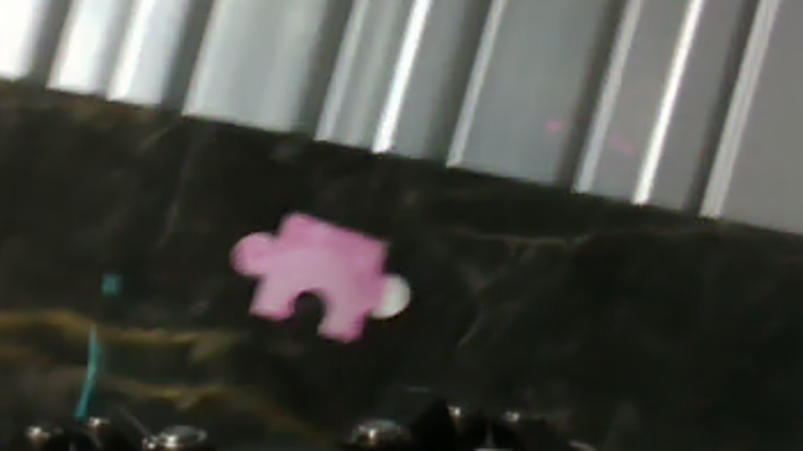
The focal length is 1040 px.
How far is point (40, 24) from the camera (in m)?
0.306
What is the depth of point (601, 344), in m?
0.312
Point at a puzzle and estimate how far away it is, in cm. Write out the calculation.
Location: (323, 261)
Opposite edges: (234, 251), (406, 304)
Size in the image = √((406 − 234)² + (304 − 251)²) = 180 px
Real size ≈ 5.3 cm
Distance = focal length × real size ÷ size in the image = 1040 × 5.3 ÷ 180 = 30.6 cm
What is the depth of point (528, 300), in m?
0.311
